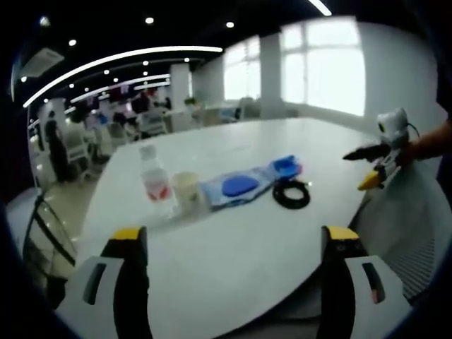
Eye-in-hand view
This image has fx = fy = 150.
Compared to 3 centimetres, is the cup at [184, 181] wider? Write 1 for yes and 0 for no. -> 1
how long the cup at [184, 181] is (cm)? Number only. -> 9.3
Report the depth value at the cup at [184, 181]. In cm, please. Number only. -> 31.8
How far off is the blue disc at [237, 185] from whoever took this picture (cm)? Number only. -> 41.7
